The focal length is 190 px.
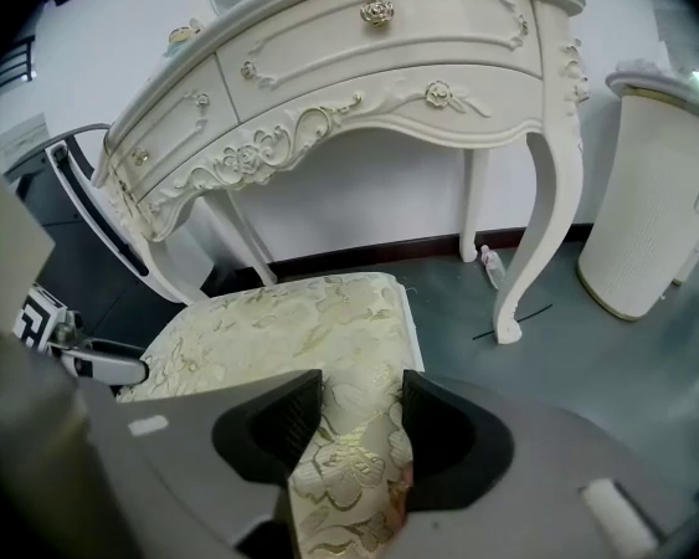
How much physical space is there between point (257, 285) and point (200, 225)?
429 mm

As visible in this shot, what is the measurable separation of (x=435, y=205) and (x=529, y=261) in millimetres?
450

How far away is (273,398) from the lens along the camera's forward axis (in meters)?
0.06

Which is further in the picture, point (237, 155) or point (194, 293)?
point (194, 293)

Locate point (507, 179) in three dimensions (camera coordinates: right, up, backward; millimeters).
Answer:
(571, 372, -505)

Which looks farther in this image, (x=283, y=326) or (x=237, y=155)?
(x=237, y=155)

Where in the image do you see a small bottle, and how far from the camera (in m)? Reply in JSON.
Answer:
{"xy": [493, 266], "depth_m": 0.619}

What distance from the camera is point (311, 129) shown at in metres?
0.19

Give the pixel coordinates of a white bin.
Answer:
(649, 206)

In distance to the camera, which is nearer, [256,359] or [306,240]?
[256,359]

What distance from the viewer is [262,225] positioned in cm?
78.4

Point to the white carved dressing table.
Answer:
(376, 57)

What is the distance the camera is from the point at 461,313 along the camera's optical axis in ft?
1.84

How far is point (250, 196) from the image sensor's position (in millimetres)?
689

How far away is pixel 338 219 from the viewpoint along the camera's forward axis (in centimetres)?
73.6

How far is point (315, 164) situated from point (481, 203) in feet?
1.89

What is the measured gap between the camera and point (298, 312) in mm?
140

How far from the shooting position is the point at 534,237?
0.24m

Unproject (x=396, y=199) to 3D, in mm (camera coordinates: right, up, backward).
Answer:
(171, 297, -648)

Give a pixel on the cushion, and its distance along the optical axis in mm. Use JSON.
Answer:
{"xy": [289, 331], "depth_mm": 132}

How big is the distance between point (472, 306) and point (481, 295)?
0.212 feet
